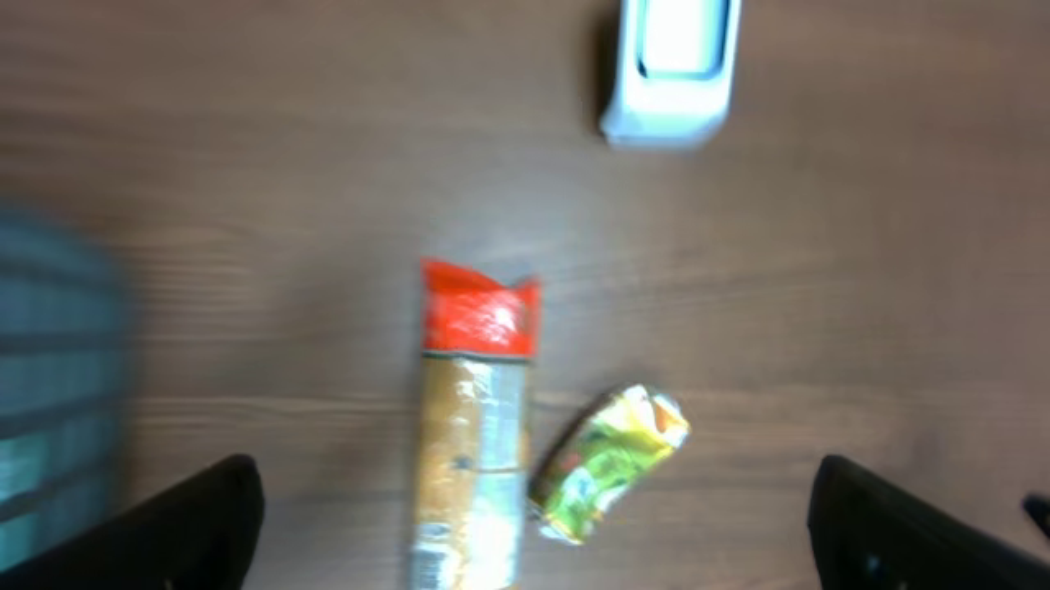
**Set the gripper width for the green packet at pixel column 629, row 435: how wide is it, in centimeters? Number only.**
6.1

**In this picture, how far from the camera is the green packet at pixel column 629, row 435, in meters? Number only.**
0.400

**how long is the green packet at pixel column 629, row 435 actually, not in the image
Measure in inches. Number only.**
5.2

